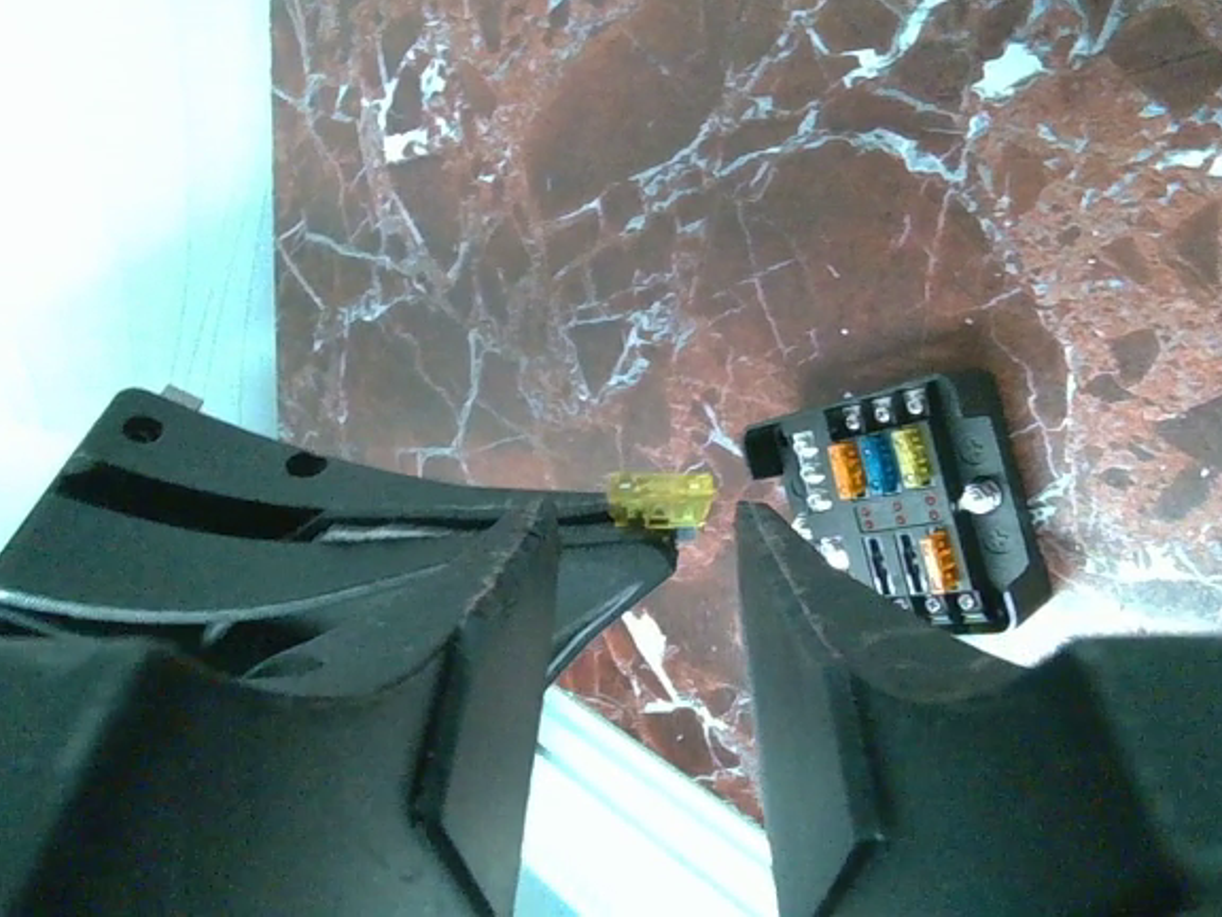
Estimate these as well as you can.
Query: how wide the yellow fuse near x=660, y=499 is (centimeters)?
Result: 1.1 centimeters.
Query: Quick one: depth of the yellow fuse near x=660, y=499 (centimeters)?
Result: 15.6 centimeters.
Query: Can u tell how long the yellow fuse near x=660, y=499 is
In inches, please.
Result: 0.8 inches.
